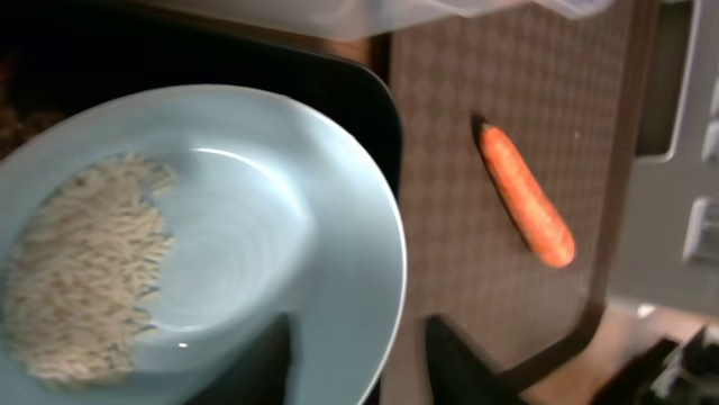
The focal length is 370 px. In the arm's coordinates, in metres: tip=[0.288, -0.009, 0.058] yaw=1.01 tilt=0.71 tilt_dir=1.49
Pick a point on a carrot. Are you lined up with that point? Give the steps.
Carrot: pixel (543, 226)
Spot straight below the gripper: (262, 267)
Offset right in the image ≈ 0.182 m
Offset up in the image ≈ -0.002 m
Image right, in the arm's axes = (cos(yaw), sin(yaw)) = (cos(1.01), sin(1.01)) = (0.532, 0.847)
Image up, in the arm's axes = (-sin(yaw), cos(yaw)) = (-0.847, 0.532)
Move = offset right × image right + offset up × image up = 0.182 × (0.532, 0.847) + (-0.002) × (-0.847, 0.532) = (0.099, 0.153) m
Target = tip + move = (0.288, -0.009) + (0.099, 0.153) = (0.387, 0.144) m
Distance to move = √(0.099² + 0.153²) = 0.182 m
Lined up (within 0.02 m)? 0.182 ≥ 0.02, so no
